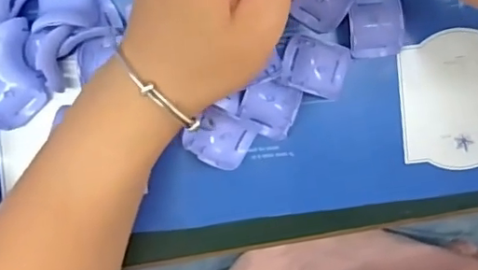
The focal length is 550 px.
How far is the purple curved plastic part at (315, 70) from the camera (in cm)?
31.6
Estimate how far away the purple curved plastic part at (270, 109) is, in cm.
31.2
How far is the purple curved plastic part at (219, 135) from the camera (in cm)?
30.8
